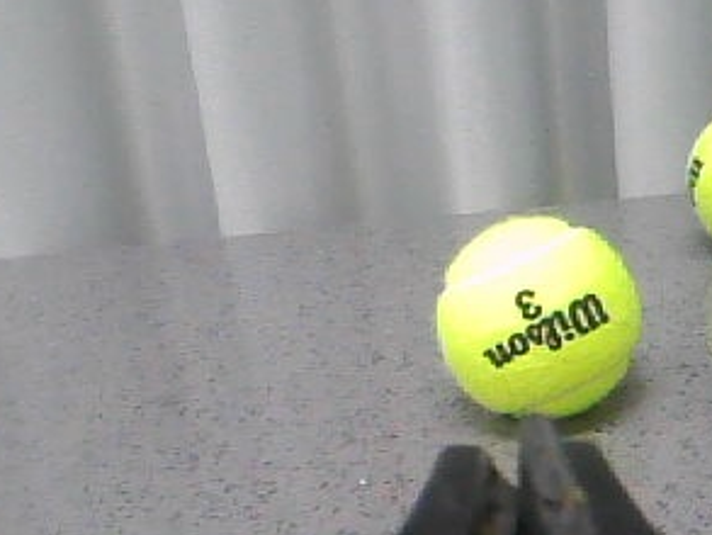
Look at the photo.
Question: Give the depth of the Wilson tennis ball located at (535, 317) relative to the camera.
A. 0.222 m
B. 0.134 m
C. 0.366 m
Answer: C. 0.366 m

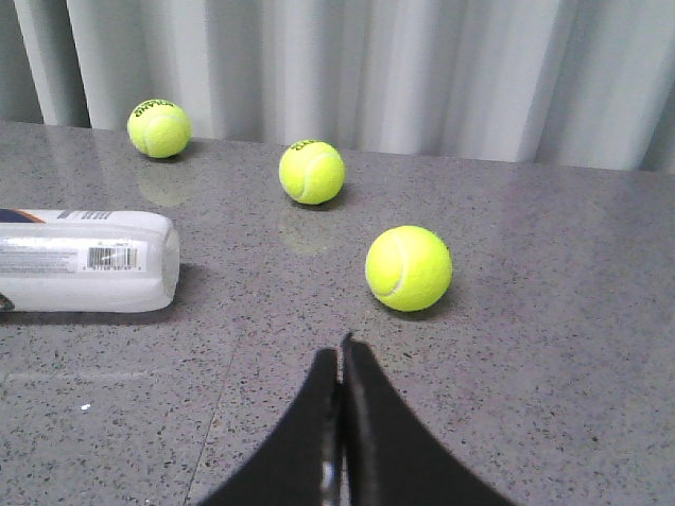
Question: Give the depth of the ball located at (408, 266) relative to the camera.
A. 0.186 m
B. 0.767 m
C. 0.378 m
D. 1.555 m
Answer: C. 0.378 m

